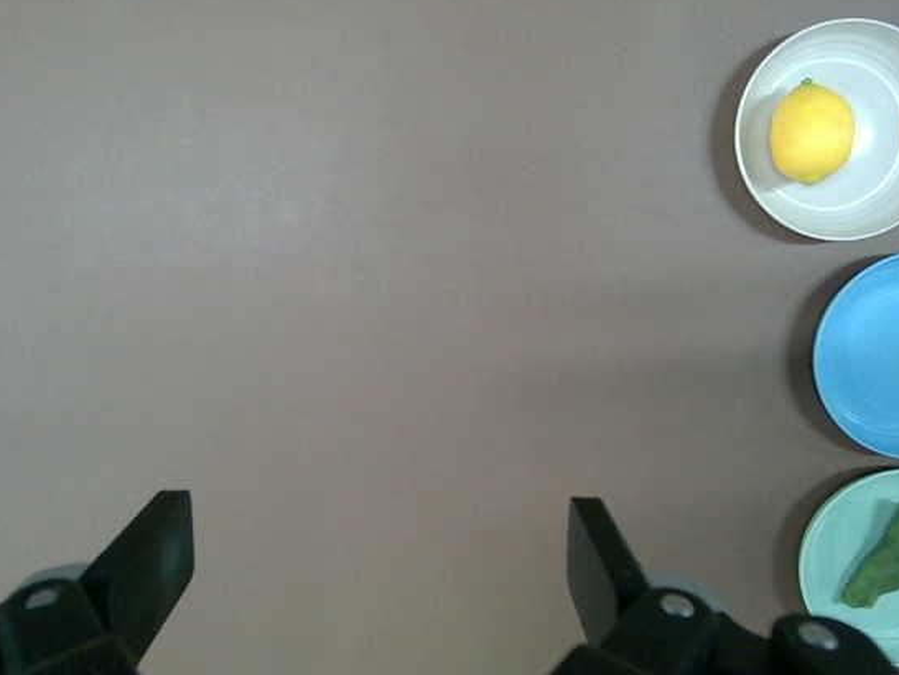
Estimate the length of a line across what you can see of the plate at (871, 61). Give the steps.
Physical size ≈ 19.7 cm
Edges: (838, 20), (838, 239)
Apparent size = 239 − 20 = 219 px
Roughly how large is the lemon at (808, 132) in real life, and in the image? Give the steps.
Physical size ≈ 7.0 cm
Edges: (773, 115), (849, 153)
Apparent size = √((849 − 773)² + (153 − 115)²) = 85 px
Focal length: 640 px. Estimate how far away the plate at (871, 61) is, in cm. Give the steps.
Distance from the camera = focal length × physical size / apparent size = 640 × 19.7 / 219 = 57.6 cm
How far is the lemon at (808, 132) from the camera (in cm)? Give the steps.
Distance from the camera = focal length × physical size / apparent size = 640 × 7.0 / 85 = 52.7 cm
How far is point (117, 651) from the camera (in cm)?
9.3
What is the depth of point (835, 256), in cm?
60.8
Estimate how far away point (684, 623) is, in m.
0.100
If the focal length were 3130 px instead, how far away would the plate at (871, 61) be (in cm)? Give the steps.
Distance from the camera = focal length × physical size / apparent size = 3130 × 19.7 / 219 = 281.6 cm
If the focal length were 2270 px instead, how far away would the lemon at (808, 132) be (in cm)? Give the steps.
Distance from the camera = focal length × physical size / apparent size = 2270 × 7.0 / 85 = 186.9 cm
